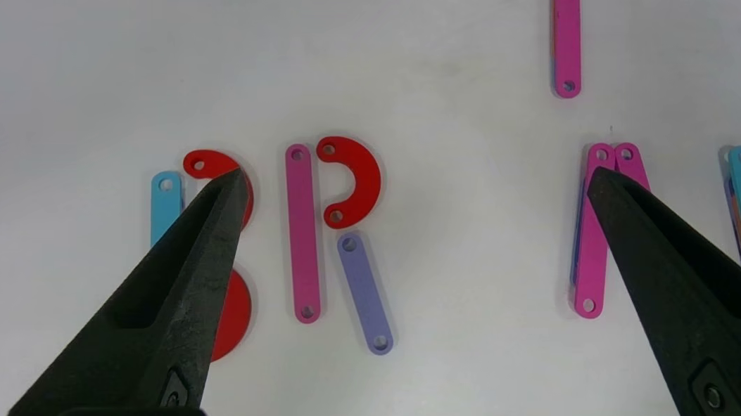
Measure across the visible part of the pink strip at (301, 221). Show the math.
Physical size ≈ 13.0 cm
Edges: (297, 144), (308, 323)
Size in pixels = sqrt((308 - 297)^2 + (323 - 144)^2) = 179 px
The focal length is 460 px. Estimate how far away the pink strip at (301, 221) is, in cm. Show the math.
Depth = focal length * physical size / size in pixels = 460 * 13.0 / 179 = 33.4 cm
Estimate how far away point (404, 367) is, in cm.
31.5
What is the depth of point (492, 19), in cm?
37.3
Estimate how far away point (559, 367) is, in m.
0.32
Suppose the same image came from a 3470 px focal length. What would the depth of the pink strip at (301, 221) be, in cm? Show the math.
Depth = focal length * physical size / size in pixels = 3470 * 13.0 / 179 = 252.0 cm
